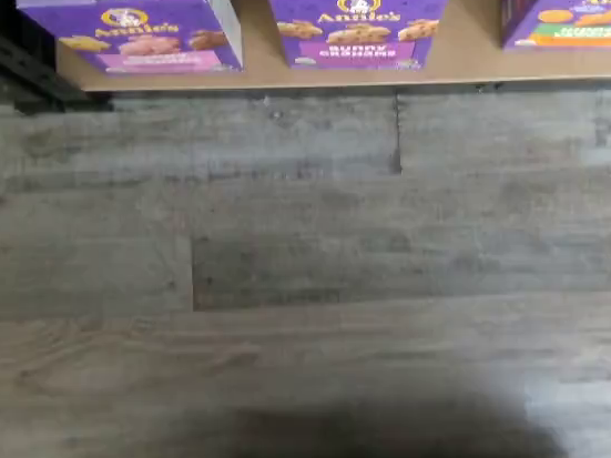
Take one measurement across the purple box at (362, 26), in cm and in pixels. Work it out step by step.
True size ≈ 13.6 cm
Opposite edges: (277, 26), (437, 26)
Size in pixels = 437 − 277 = 160 px
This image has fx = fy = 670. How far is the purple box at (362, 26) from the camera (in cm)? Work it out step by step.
Depth = focal length × true size ÷ size in pixels = 670 × 13.6 ÷ 160 = 57.0 cm
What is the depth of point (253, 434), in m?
0.745
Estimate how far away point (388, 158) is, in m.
0.759
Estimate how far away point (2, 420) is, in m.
0.744
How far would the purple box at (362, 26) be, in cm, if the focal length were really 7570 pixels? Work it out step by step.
Depth = focal length × true size ÷ size in pixels = 7570 × 13.6 ÷ 160 = 643.5 cm
